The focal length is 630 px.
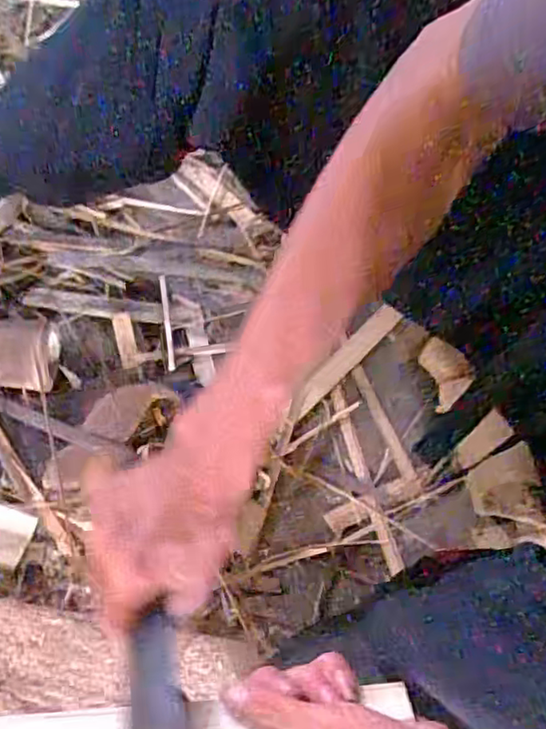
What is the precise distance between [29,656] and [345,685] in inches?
11.72

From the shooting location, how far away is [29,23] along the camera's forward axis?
32.17 inches

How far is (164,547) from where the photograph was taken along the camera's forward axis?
0.326 m

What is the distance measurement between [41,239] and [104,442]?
252 mm

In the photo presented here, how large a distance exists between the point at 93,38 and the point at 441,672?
0.633 metres

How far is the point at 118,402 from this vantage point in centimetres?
60.1

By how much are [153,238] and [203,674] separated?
466mm

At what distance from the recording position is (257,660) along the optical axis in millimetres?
504

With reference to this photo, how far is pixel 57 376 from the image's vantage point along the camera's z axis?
624 millimetres

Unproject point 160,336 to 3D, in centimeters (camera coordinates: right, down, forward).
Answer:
(-12.3, -2.5, 65.6)

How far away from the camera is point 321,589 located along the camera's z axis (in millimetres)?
578

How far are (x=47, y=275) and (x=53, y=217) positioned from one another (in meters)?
0.069

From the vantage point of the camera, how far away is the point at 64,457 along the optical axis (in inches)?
22.16

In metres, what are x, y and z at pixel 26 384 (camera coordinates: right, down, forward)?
(-0.252, 0.022, 0.604)

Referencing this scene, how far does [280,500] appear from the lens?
2.044ft

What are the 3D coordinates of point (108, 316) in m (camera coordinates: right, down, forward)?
(-0.180, -0.047, 0.665)

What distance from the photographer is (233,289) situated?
0.699 metres
